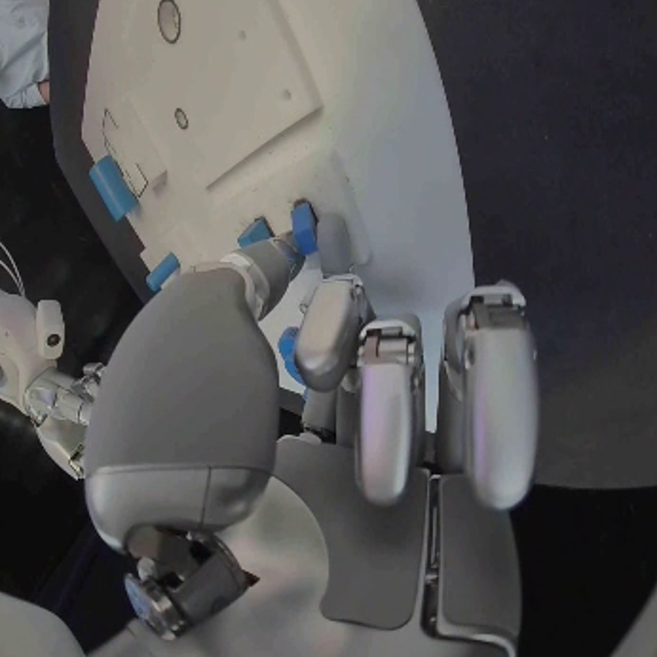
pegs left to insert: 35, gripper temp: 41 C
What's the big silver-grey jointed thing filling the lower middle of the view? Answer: a robot hand
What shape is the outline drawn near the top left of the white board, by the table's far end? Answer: It's a small oval ring.
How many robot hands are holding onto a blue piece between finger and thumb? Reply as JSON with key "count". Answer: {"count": 1}
Need depth of the board at (384, 65) from the camera. Measure in inches. Answer: 3.0
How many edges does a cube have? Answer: 12 edges
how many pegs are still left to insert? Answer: 35 pegs
Depth ordering question: the point at (352, 217) in front of the point at (350, 16) relative to the camera? (Y/N) Answer: N
